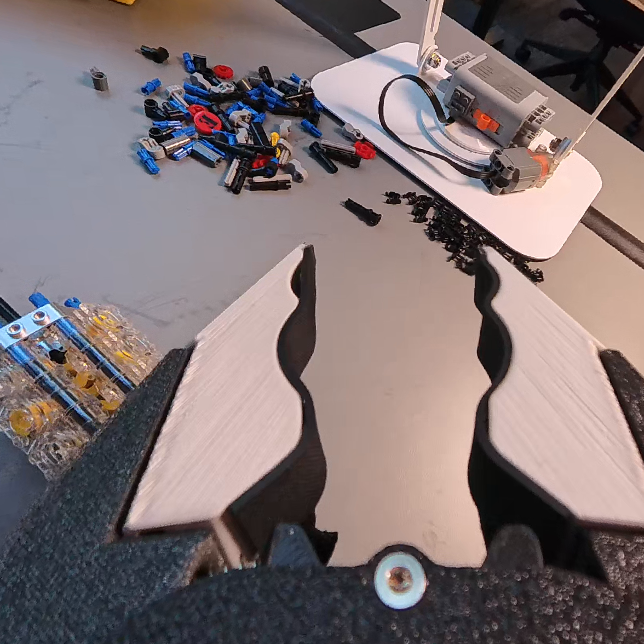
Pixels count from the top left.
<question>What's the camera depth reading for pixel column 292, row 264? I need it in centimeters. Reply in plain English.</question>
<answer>It's 12.5 centimetres away.</answer>
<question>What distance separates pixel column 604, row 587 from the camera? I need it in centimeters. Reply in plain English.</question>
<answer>It's roughly 4.8 centimetres from the lens.</answer>
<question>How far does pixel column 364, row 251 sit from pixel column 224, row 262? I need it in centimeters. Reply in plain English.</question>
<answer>Straight line: 7.9 centimetres.</answer>
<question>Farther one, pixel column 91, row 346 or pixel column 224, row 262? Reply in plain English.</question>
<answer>That's pixel column 224, row 262.</answer>
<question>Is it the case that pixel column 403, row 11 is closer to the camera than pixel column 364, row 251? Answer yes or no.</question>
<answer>No.</answer>
